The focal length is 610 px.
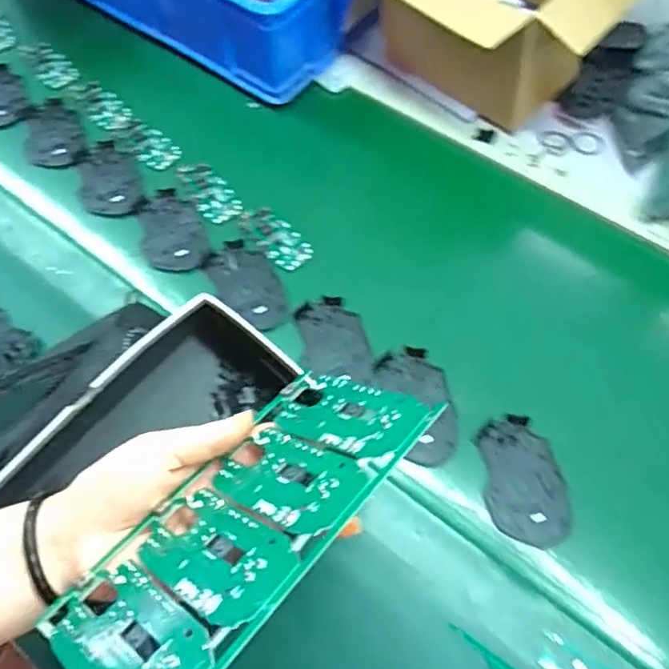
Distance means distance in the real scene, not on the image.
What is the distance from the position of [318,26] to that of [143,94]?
25.1cm

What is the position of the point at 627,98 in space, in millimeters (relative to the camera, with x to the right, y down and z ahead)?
(355, -286, 732)

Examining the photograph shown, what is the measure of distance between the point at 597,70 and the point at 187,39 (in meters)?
0.531

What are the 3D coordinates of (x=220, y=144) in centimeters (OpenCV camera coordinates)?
(-14.8, -24.7, 78.3)

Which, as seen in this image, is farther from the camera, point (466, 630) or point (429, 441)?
point (429, 441)

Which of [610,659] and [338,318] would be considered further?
[338,318]

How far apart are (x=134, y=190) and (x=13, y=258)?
0.158 m

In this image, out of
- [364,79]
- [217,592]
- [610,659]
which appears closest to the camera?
[217,592]

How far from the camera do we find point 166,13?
2.602 feet

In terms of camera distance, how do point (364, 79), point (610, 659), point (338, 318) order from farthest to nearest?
point (364, 79) > point (338, 318) > point (610, 659)

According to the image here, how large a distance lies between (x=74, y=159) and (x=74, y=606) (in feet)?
2.028

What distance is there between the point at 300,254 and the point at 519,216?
25.9cm

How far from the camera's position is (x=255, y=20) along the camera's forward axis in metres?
0.685

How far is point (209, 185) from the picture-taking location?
73.0 cm

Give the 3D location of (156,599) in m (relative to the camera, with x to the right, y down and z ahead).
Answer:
(-0.078, 0.117, 0.269)

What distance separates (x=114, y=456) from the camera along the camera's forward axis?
1.062ft

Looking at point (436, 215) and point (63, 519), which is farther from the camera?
point (436, 215)

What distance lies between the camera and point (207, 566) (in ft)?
0.899

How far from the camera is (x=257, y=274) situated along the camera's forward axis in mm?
673

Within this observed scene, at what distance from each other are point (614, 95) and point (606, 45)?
0.066 m

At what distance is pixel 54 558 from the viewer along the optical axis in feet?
1.023

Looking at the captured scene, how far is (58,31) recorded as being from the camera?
871mm

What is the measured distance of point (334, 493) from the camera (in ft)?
0.921
